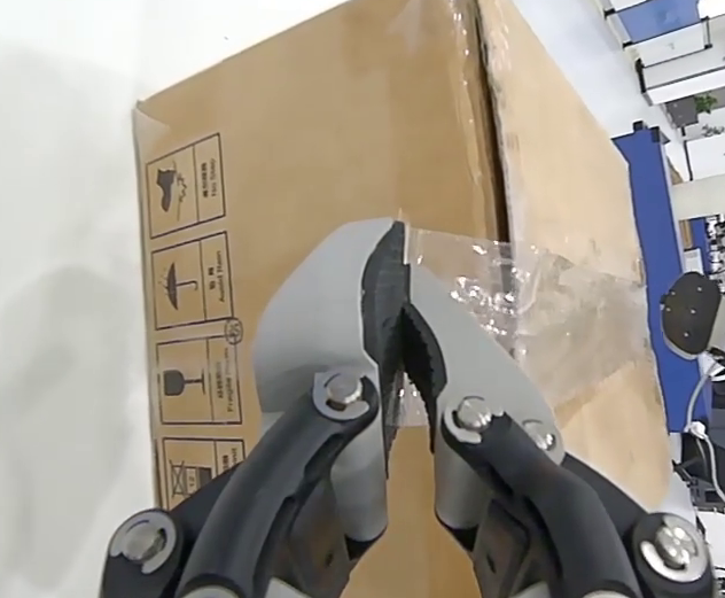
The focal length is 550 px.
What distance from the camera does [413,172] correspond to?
165 millimetres

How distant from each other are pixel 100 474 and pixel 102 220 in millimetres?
99

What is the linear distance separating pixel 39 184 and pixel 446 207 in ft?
0.509

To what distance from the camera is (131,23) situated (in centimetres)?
24.8

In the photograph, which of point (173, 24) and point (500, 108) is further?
point (173, 24)

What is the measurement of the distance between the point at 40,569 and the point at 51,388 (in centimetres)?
6.1

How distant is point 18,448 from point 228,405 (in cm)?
7.1

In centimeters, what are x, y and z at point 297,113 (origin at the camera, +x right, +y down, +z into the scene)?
(-2.2, -6.4, 18.9)

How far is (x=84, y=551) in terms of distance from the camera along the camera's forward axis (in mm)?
209

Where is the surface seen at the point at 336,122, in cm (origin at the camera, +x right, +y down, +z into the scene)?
(-0.9, -5.8, 18.0)

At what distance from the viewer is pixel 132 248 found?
9.38 inches

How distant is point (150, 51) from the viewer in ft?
0.837

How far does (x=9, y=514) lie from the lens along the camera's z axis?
0.190 meters

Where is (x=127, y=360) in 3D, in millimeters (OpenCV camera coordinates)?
(-96, 25, 232)

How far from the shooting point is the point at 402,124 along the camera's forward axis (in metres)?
0.166

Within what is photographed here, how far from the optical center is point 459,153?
0.156 m

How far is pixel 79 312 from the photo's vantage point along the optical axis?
8.58 inches

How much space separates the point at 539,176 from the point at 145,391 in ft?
0.587

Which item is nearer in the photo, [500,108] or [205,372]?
[500,108]

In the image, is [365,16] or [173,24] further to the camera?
[173,24]
